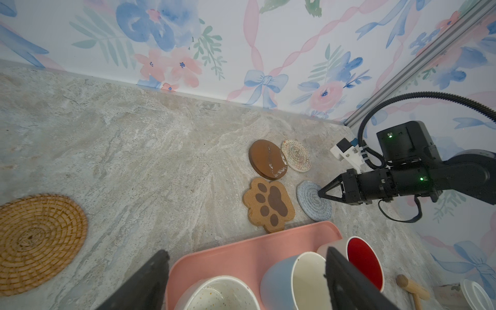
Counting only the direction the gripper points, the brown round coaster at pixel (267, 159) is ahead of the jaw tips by 31.8 cm.
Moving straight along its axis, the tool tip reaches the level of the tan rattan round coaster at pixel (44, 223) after 9.9 cm.
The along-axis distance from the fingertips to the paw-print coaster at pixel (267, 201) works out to 22.8 cm.
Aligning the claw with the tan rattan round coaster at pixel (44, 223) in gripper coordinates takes 25.4 cm left and 8.0 cm down.
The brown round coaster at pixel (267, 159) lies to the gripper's right.
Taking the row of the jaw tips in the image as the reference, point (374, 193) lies above it.
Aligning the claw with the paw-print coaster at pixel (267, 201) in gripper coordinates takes 4.9 cm right and 15.7 cm down.
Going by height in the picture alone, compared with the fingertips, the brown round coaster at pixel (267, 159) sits higher.
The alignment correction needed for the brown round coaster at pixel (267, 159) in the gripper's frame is 5.7 cm right and 11.0 cm down.
